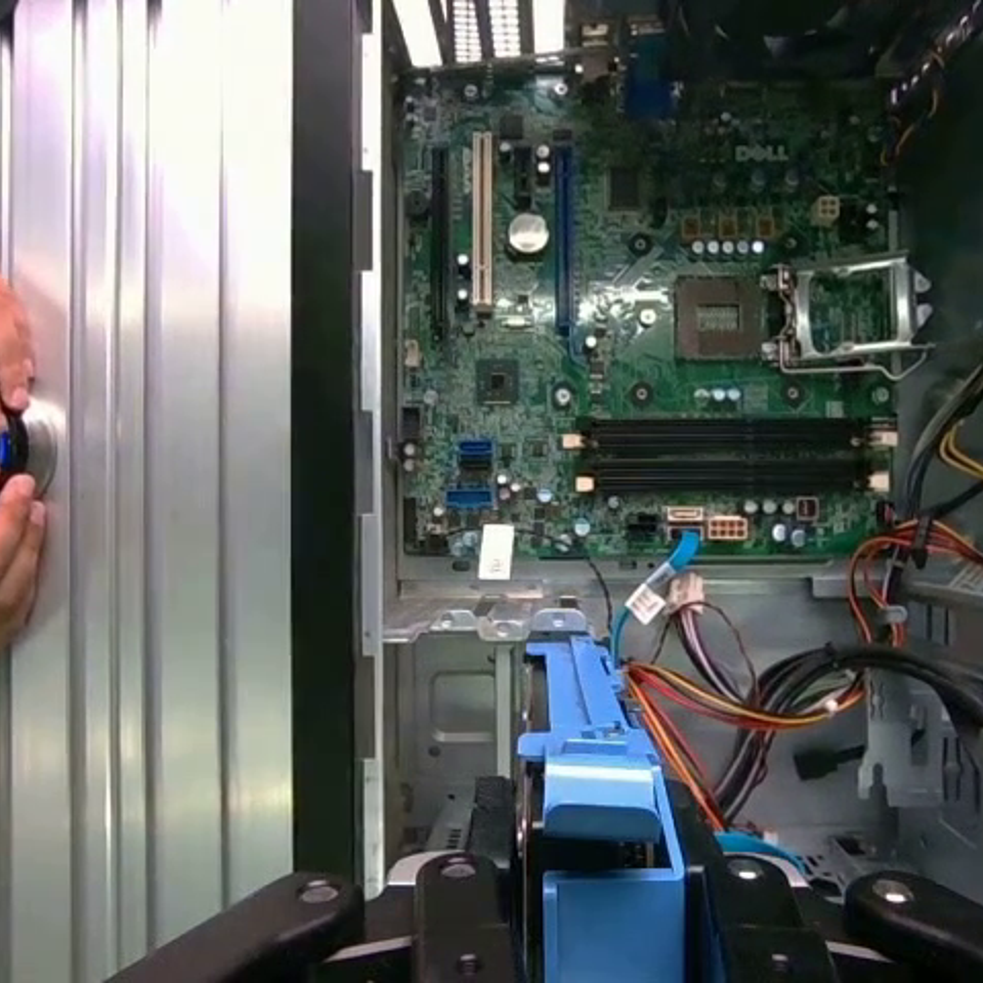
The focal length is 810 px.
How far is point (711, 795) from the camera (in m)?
0.343
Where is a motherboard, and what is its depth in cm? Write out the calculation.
Position in the image: (639, 302)
Edges: (646, 556), (657, 91)
Size in the image = √((657 − 646)² + (556 − 91)²) = 465 px
Actual size ≈ 22.9 cm
Distance from the camera = focal length × actual size / size in the image = 810 × 22.9 / 465 = 39.9 cm
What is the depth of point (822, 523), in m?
0.400
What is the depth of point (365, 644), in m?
0.251
